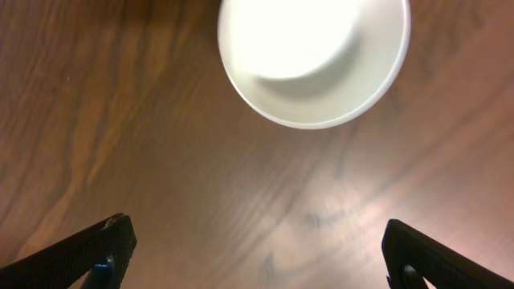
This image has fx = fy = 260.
Question: How far ahead of the fingertips is the white bowl at [313, 96], measured along the gripper's pointing direction? Roughly is fine. Don't use digits.
Answer: One hundred thirty-eight millimetres.

Question: Right or left: which way to slide the gripper toward the white bowl at [313, 96]?
Answer: Right.

